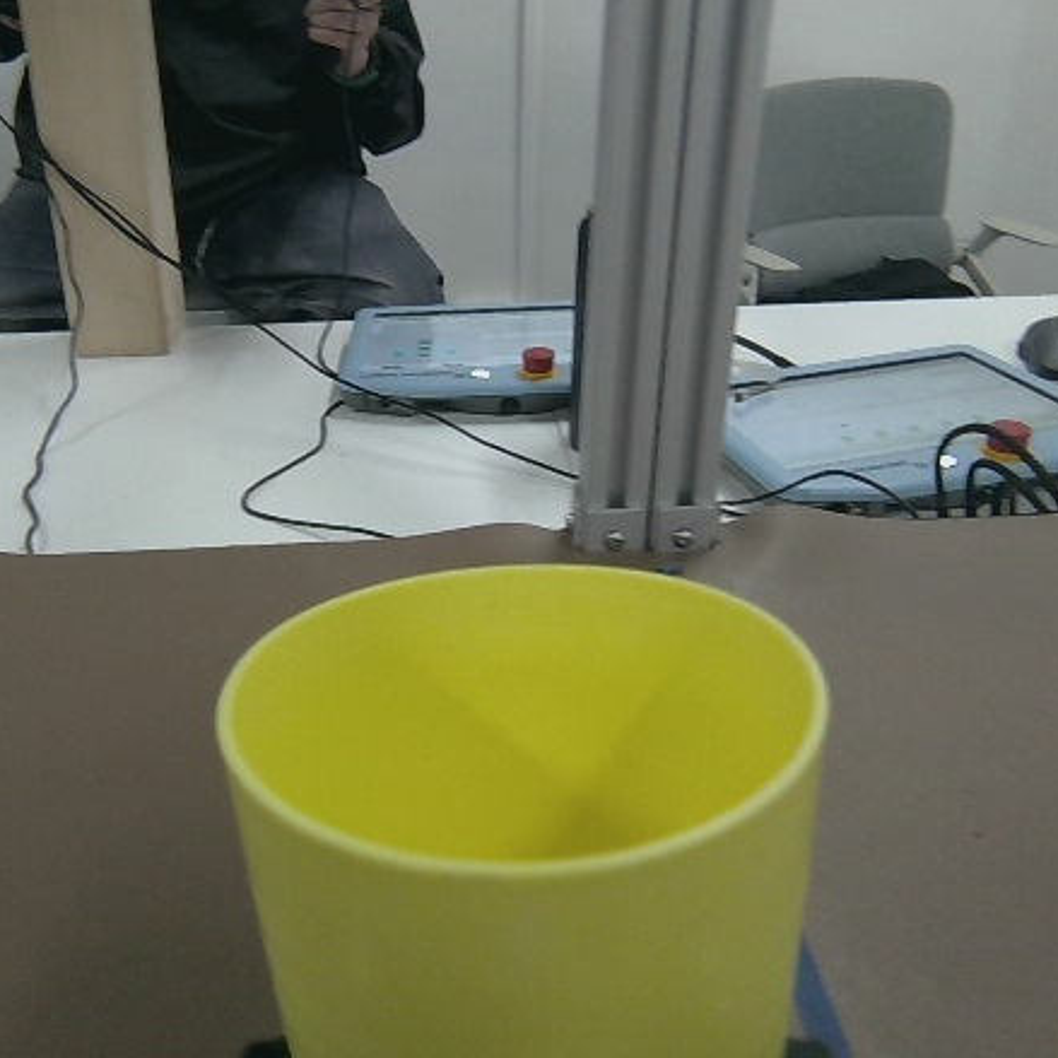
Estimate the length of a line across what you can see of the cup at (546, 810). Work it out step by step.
Real size ≈ 6.1 cm
Edges: (237, 810), (813, 810)
Size in pixels = 813 - 237 = 576 px
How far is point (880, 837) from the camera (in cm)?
36.5
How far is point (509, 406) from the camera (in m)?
0.902
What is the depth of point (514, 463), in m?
0.828
